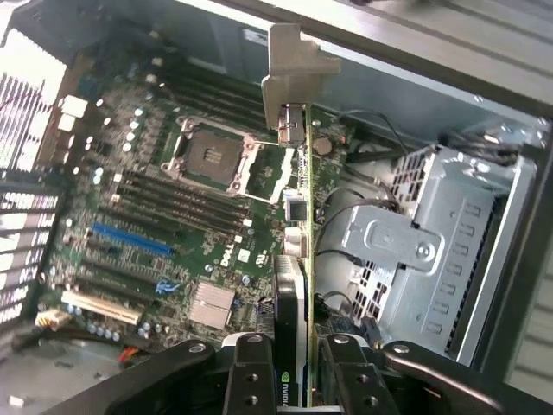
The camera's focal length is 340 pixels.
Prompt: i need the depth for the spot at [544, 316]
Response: 39.4 cm.

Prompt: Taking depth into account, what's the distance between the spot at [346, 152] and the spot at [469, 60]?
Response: 19.9 cm.

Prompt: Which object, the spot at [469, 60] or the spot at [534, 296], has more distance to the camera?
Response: The spot at [469, 60].

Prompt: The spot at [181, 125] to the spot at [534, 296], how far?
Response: 36.2 cm.

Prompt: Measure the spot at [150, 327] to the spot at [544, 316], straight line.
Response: 45.5 cm.

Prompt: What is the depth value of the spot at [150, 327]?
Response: 37.9 cm.

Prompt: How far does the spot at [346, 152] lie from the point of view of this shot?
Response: 39.1 cm.

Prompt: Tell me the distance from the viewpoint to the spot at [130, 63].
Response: 38.1 cm.

